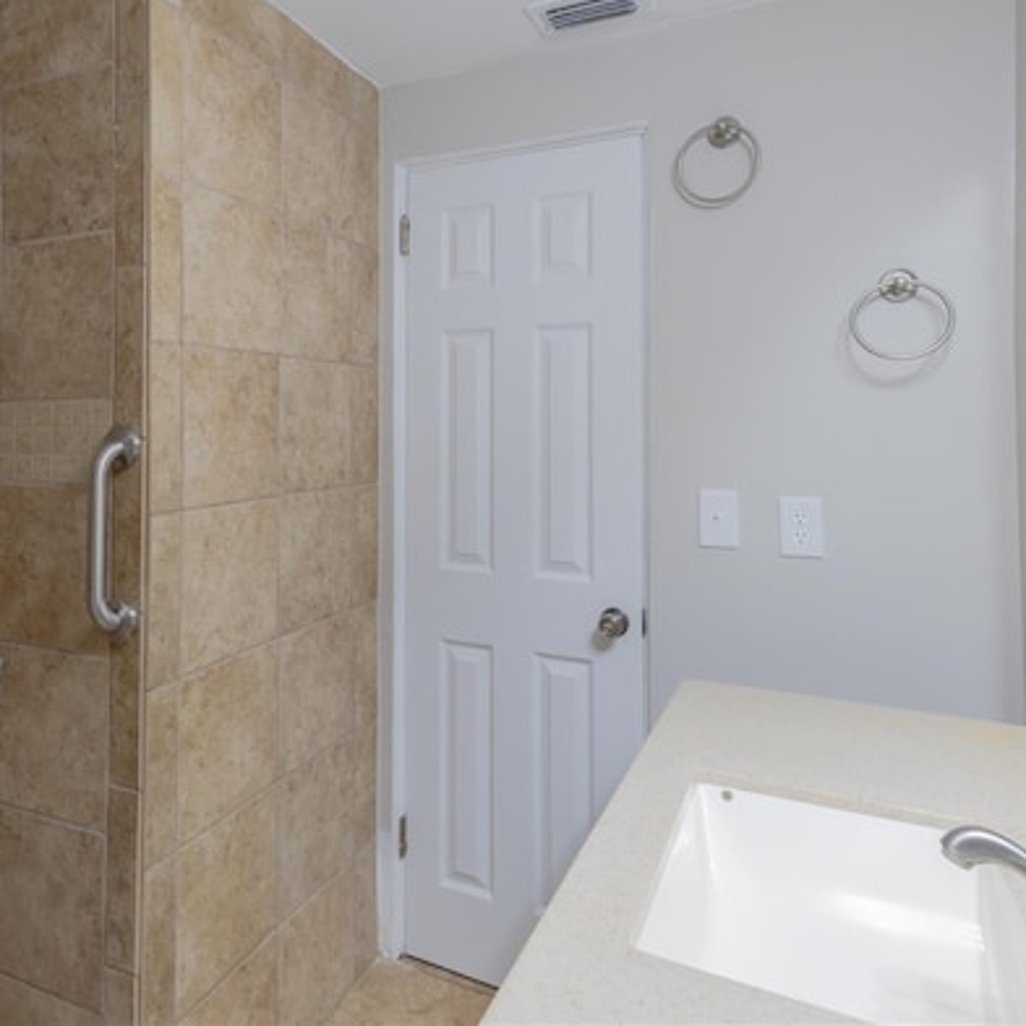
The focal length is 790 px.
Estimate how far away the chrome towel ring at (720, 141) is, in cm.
173.2
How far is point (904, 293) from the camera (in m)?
1.59
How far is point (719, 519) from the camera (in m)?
1.76
